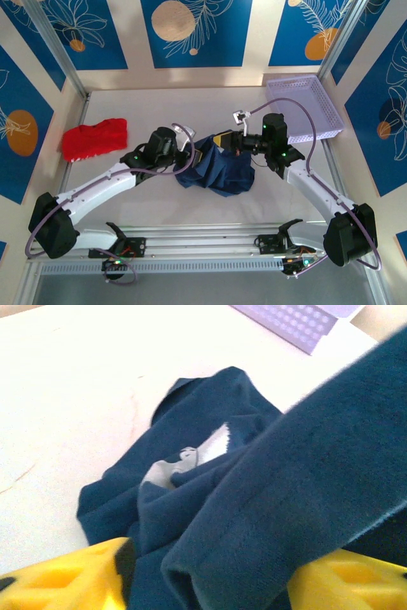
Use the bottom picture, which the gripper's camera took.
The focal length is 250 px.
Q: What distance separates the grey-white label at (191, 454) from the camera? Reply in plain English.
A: In this image, the depth of the grey-white label at (191, 454) is roughly 26.7 centimetres.
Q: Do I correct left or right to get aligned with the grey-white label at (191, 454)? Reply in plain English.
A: The grey-white label at (191, 454) is positioned to the gripper's left.
